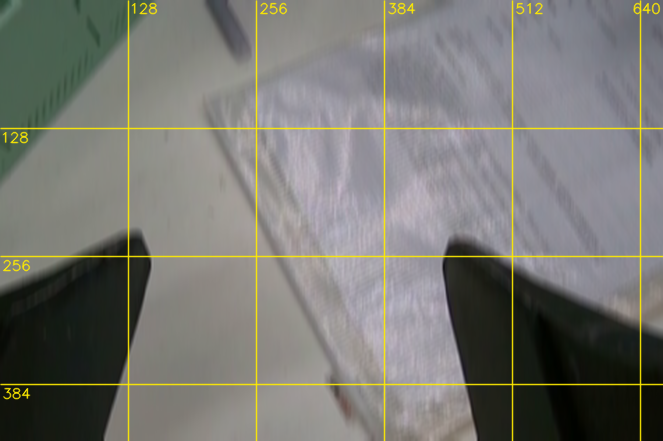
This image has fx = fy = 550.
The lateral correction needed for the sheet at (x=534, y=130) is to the right.
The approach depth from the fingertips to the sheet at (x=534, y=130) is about 169 mm.
